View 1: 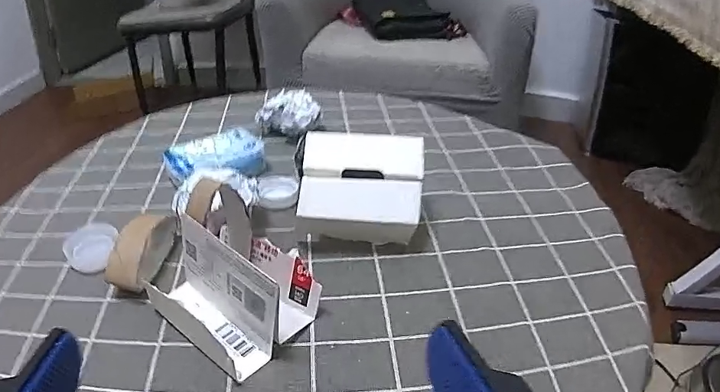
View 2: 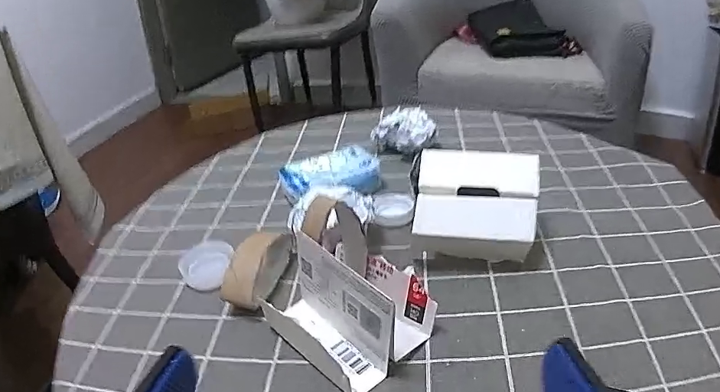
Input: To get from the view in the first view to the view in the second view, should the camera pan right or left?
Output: left
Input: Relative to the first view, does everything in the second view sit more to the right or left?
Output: right
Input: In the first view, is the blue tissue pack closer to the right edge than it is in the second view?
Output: no
